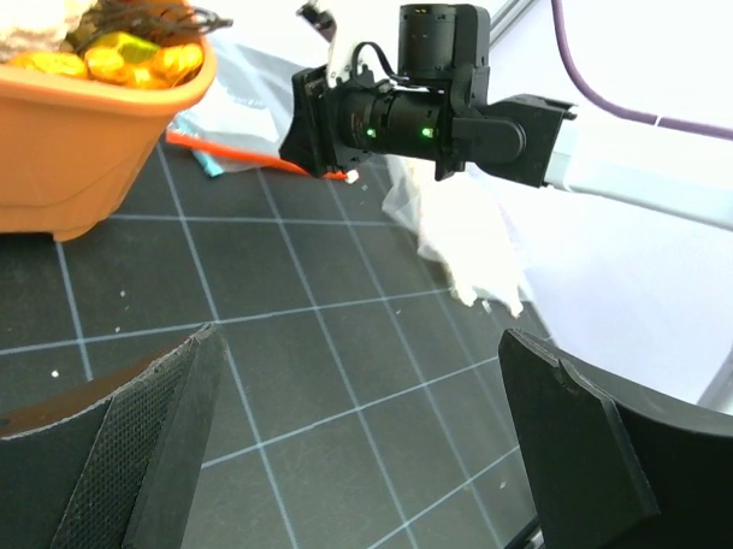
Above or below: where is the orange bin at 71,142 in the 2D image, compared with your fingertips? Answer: Above.
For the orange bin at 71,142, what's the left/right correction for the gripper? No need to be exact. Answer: Left: 159mm.
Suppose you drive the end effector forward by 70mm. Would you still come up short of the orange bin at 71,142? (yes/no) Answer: Yes.
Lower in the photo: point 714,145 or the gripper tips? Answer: The gripper tips.
